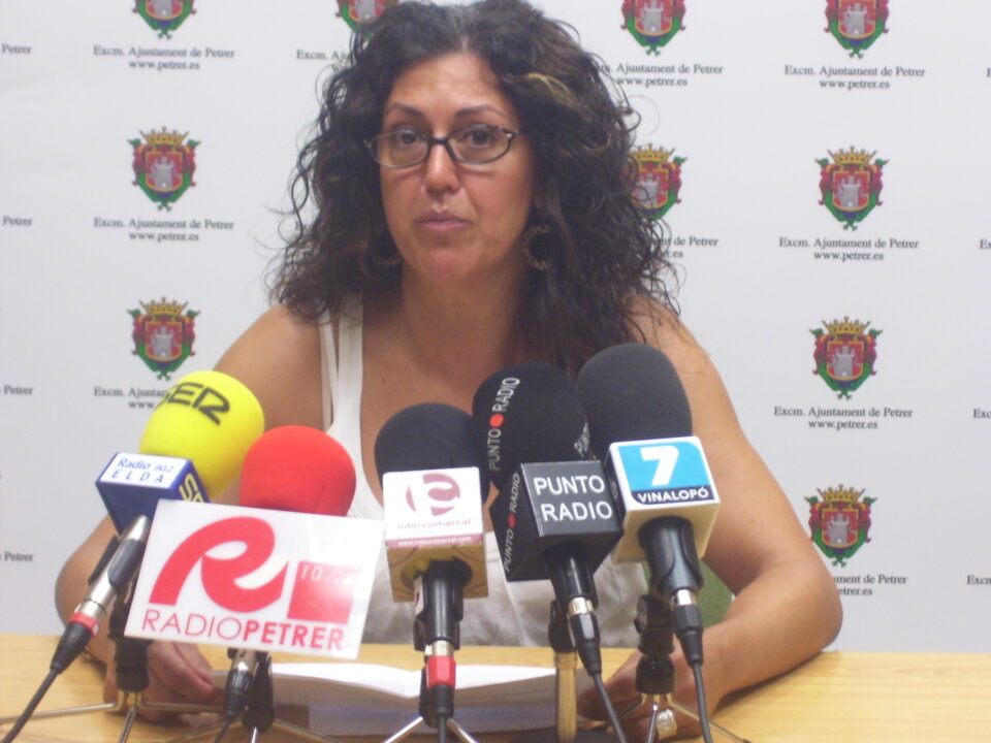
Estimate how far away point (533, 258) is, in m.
2.84
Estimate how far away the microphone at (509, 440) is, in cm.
235.0
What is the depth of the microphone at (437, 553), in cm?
228.0
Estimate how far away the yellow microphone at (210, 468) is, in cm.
233.0
